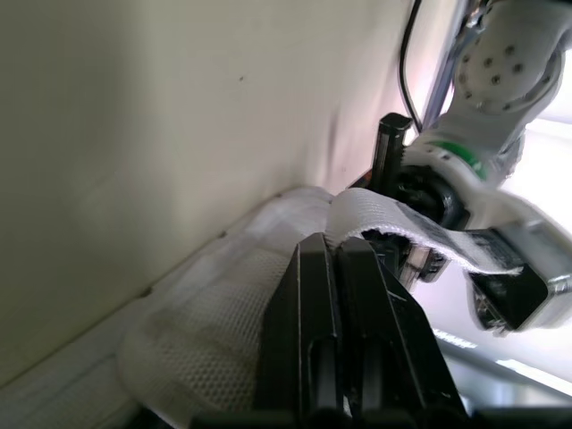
[request] How far does the camera sit from the surface at (x=512, y=130)?
[reply] 0.195 metres
[request] How far does the camera sit from the surface at (x=107, y=335)?
[reply] 0.091 metres
[request] How far does the camera sit from the surface at (x=121, y=399)?
[reply] 0.082 metres
[request] How far does the camera sit from the surface at (x=142, y=182)?
[reply] 0.096 metres
[request] How far does the camera sit from the surface at (x=475, y=102)?
[reply] 0.199 metres
[request] How far does the camera sit from the surface at (x=92, y=231)?
[reply] 0.089 metres
[request] What's the depth of the surface at (x=182, y=201) in this frame?
[reply] 0.114 metres
[request] What's the 3D distance the surface at (x=182, y=201) to the surface at (x=107, y=335)?
[reply] 0.045 metres
